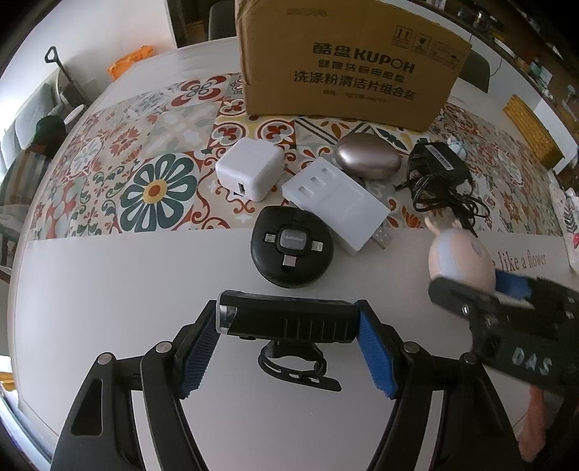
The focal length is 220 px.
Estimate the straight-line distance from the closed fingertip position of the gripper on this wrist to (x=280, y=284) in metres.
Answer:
0.01

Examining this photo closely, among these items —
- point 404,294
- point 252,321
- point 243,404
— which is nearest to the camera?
point 252,321

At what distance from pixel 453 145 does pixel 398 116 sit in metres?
0.08

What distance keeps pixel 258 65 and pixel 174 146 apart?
124 mm

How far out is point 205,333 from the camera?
0.283 ft

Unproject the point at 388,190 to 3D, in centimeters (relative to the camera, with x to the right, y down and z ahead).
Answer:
(9.4, -5.2, 18.8)

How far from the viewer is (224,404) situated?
12.1 cm

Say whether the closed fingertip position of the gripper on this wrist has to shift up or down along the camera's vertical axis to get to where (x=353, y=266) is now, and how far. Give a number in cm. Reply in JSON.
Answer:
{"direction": "up", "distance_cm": 2.0}

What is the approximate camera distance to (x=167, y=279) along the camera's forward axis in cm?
15.3

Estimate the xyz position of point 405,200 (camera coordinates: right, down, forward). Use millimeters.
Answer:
(111, -43, 185)

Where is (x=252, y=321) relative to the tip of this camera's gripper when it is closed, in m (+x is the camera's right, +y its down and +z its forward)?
(-0.016, 0.001, -0.031)

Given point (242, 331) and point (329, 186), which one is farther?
point (329, 186)

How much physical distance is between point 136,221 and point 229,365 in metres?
0.15

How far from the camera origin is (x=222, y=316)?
3.90 inches

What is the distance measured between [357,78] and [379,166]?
100 millimetres

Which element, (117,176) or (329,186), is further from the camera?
(117,176)

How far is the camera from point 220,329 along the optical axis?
0.10 meters

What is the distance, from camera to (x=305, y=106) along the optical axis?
20.9cm

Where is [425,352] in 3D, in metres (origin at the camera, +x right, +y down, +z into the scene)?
(0.052, 0.040, 0.065)

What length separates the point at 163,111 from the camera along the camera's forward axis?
23.8 cm

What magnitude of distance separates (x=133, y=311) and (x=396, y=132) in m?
0.33

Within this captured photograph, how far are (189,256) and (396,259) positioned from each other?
0.534ft

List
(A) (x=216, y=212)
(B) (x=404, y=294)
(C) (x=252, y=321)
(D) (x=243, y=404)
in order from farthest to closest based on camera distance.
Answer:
(A) (x=216, y=212)
(B) (x=404, y=294)
(D) (x=243, y=404)
(C) (x=252, y=321)

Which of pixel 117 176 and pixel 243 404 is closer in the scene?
pixel 243 404

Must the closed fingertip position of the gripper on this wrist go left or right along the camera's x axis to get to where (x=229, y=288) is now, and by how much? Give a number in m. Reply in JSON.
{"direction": "left", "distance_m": 0.040}

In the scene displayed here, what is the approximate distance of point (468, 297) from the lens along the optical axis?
8.9 cm

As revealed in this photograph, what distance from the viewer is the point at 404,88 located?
0.17 metres
